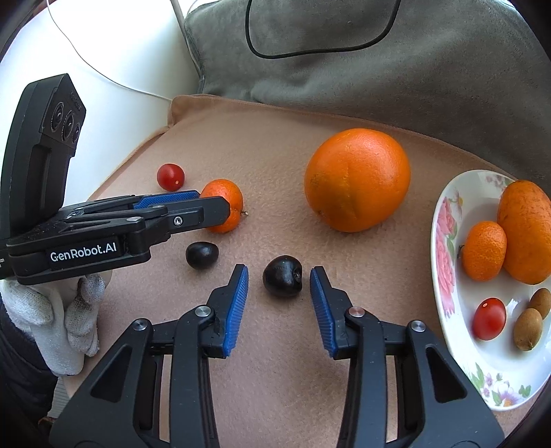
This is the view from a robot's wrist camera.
[request] Where along the depth axis is pixel (248,166), counting from the camera? [cm]
[reply] I'd say 21 cm.
[request] depth from camera for pixel (387,144)
[cm]
[reply] 11 cm, roughly.
[request] Camera distance of pixel (181,278)? [cm]
[reply] 15 cm, roughly.
